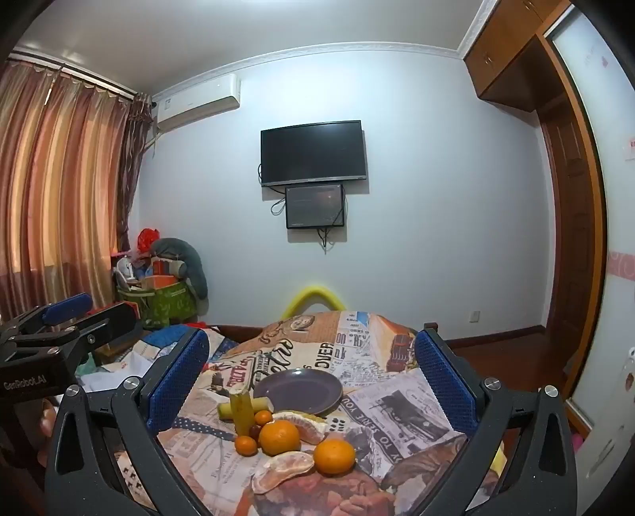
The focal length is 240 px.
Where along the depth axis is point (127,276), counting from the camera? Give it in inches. It's roughly 62.6 in from the lens.
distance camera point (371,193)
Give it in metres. About 1.600 m from the camera.
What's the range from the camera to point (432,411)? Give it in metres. Approximately 0.388 m.
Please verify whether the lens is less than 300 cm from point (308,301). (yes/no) Yes.
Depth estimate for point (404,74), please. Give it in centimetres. Roughly 141.8 cm.
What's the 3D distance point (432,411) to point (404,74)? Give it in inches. I'd say 84.1 in.
